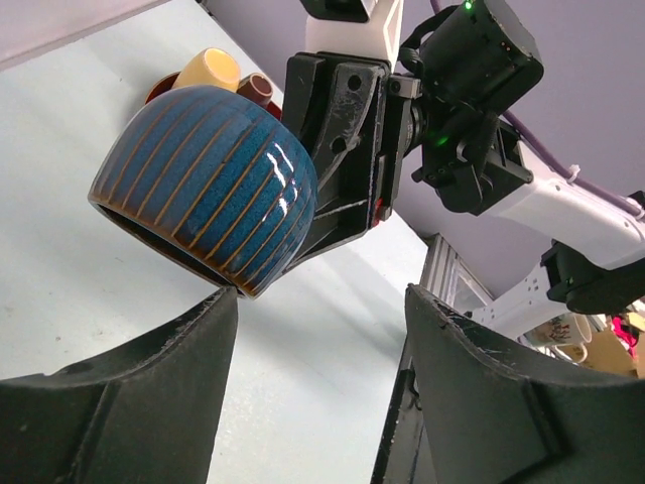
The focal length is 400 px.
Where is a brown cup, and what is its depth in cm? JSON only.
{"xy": [256, 87], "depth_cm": 59.0}
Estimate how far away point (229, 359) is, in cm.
13.4
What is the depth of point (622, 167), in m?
0.693
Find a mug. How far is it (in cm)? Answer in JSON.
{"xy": [207, 171], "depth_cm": 13.3}
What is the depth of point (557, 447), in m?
0.057
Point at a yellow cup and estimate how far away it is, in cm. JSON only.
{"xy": [208, 69], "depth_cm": 51.8}
